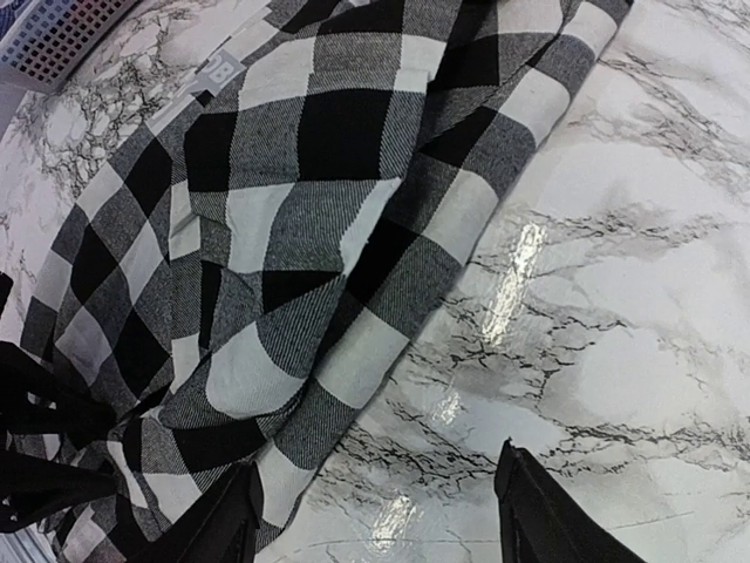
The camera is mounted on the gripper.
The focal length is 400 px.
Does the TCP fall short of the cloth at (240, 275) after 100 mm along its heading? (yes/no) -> no
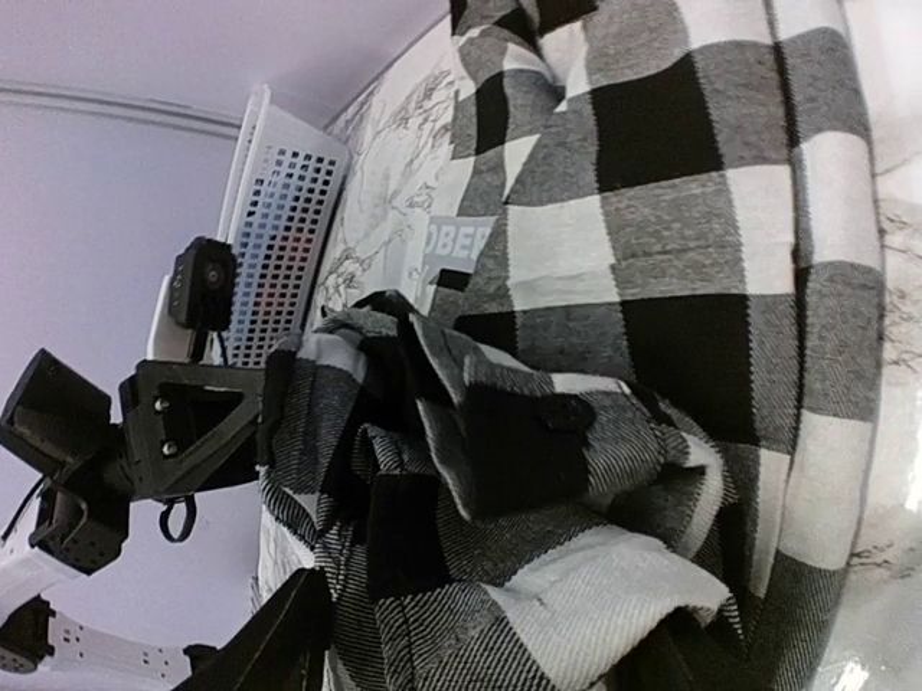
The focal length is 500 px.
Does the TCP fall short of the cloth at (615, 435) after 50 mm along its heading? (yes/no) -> no
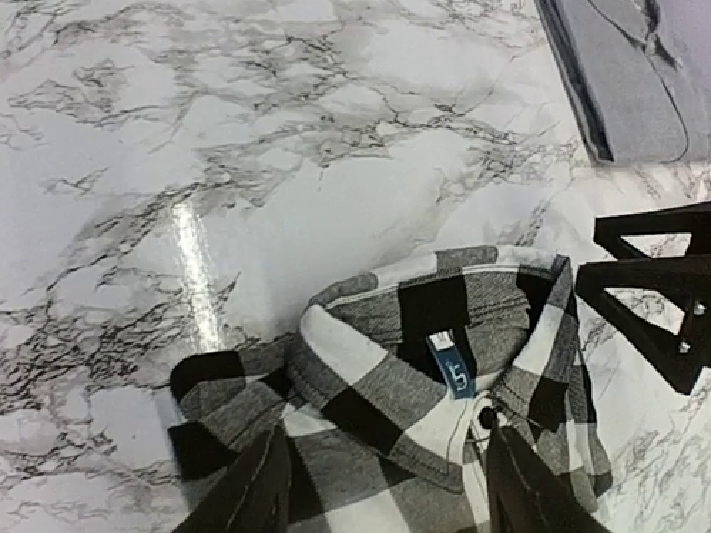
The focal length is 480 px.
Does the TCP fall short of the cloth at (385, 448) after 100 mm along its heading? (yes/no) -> no
